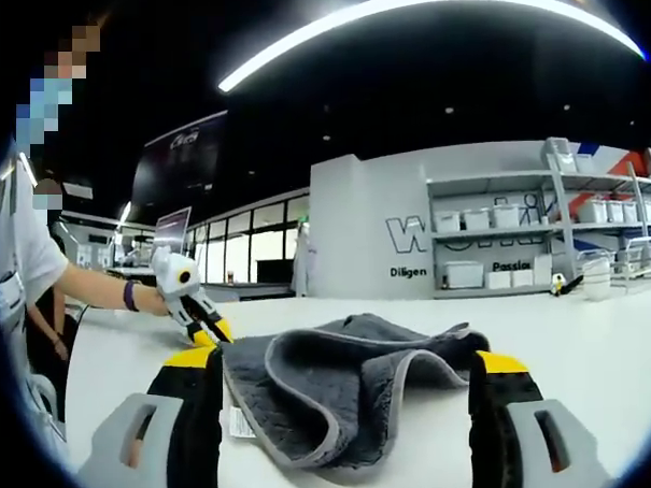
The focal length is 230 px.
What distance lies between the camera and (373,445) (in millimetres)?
98

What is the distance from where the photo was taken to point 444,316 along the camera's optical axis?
0.57 m

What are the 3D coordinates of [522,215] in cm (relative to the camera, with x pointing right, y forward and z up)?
(232.1, 195.5, 36.7)

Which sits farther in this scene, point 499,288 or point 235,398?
point 499,288

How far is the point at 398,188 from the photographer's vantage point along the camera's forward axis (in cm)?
284.8

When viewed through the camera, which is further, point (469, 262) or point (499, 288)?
point (469, 262)

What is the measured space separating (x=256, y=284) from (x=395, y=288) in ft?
5.87

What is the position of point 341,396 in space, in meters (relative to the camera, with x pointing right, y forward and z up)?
(0.011, 0.159, -0.126)

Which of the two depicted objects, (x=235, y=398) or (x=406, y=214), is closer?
(x=235, y=398)

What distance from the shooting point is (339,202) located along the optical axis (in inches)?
121.81

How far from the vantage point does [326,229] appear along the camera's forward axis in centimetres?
314.4

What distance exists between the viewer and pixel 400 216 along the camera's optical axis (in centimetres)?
279.1

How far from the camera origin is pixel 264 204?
16.010ft

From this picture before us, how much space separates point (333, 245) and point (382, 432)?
297.3cm

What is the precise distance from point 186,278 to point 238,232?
208.64 inches

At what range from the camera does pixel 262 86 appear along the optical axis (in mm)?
1900

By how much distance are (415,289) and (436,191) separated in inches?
46.89

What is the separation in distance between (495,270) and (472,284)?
494 millimetres

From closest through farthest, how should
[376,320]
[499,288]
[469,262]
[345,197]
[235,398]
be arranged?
[235,398] < [376,320] < [499,288] < [469,262] < [345,197]

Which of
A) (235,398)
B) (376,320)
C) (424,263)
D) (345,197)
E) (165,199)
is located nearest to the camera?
(235,398)

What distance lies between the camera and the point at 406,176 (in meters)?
2.81

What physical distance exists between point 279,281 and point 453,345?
4.19 metres

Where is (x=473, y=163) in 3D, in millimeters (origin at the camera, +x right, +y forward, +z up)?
(1863, 2335, 1047)
